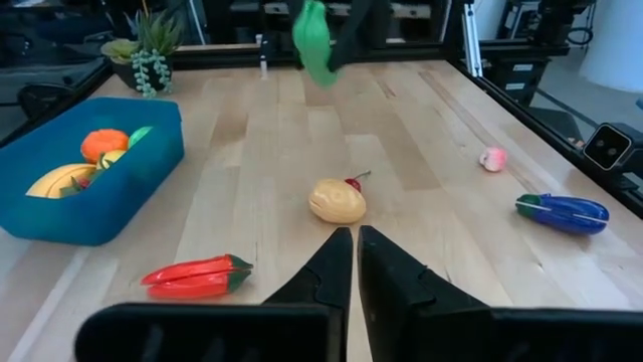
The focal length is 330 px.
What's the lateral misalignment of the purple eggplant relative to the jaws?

Best guess: 21.5 cm right.

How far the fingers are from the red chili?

18.3 cm.

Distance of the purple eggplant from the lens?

It's 30.5 cm away.

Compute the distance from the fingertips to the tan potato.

I'd put it at 19.9 cm.

